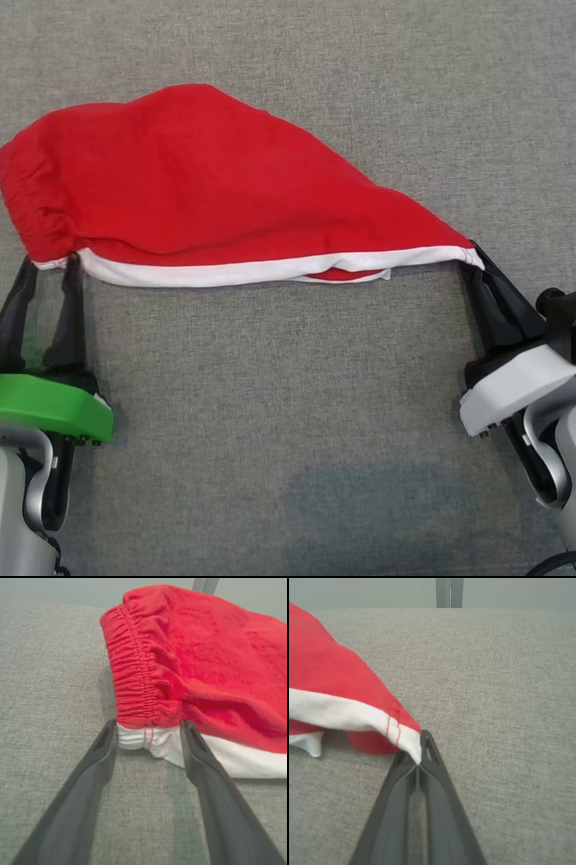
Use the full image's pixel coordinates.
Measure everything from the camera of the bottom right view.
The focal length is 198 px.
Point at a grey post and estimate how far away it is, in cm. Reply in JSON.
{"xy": [448, 592], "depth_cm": 49.2}
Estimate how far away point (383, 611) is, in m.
0.25
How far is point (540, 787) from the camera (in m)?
0.09
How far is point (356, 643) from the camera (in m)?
0.19
